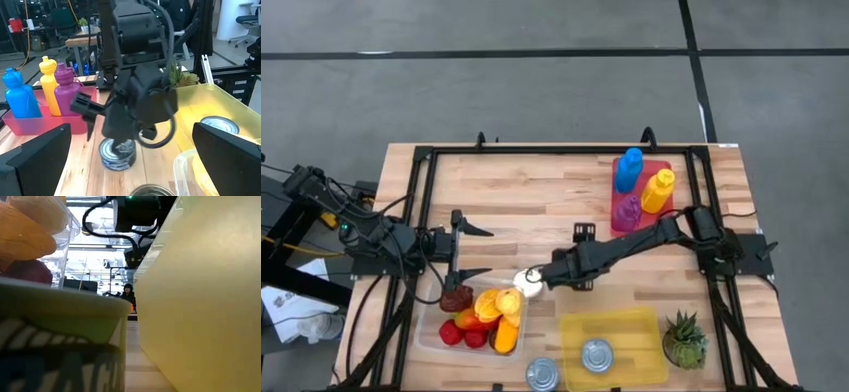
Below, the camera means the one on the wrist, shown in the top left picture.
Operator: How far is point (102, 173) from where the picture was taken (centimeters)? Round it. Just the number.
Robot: 38
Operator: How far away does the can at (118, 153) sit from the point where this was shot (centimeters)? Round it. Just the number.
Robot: 39
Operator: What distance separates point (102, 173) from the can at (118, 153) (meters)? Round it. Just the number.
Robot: 0.06
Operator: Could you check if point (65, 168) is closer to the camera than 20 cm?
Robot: No
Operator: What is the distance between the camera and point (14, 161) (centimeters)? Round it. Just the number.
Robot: 6
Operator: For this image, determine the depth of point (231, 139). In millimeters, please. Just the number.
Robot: 83
